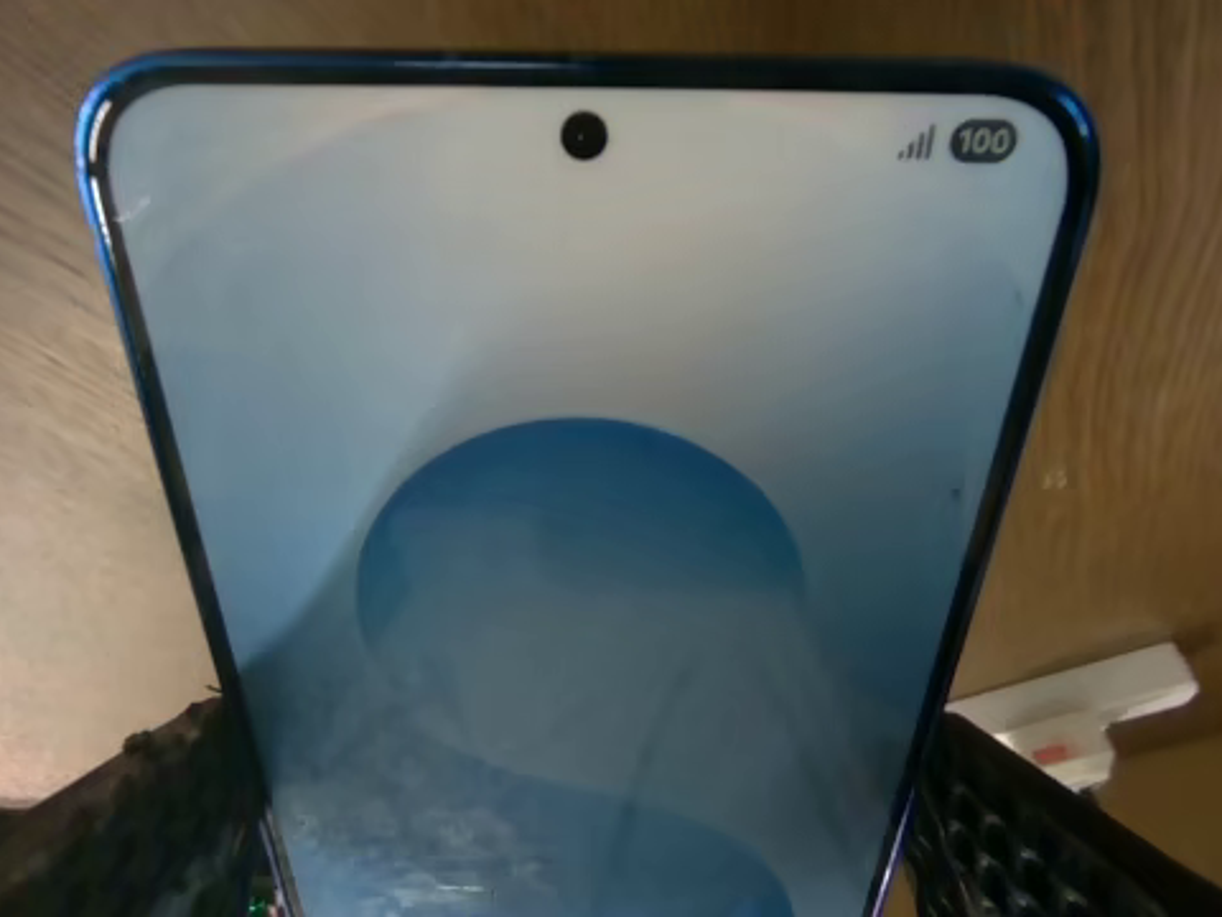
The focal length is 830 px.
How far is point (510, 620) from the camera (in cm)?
7.9
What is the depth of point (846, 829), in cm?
9.1
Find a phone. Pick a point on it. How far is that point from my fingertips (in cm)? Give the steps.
Where the fingertips would meet: at (591, 753), depth ≈ 9.5 cm
Phone: at (589, 319), depth ≈ 6.5 cm
Ahead = object depth - fingertip depth = 6.5 - 9.5 = -3.0 cm
Right of the fingertips ≈ 0.0 cm
Down from the fingertips ≈ -4.5 cm
Straight-line distance = √(ahead² + right² + down²) = √((-3.0)² + 0.0² + (-4.5)²) = 5.4 cm
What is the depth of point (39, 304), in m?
0.152
